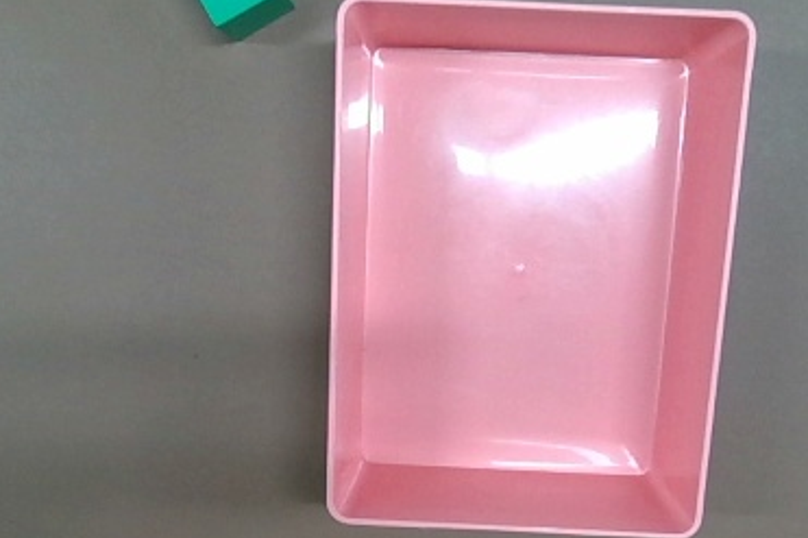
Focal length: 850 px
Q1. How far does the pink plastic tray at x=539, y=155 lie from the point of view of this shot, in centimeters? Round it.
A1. 59 cm, roughly.

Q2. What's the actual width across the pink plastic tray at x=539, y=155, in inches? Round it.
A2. Just about 10 in.

